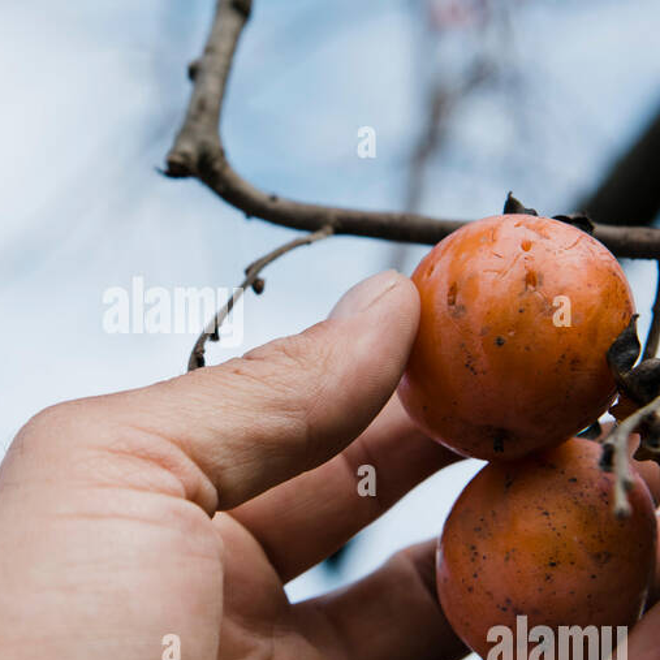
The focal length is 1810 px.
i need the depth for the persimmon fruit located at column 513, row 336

340 millimetres.

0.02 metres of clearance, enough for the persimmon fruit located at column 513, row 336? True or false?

False.

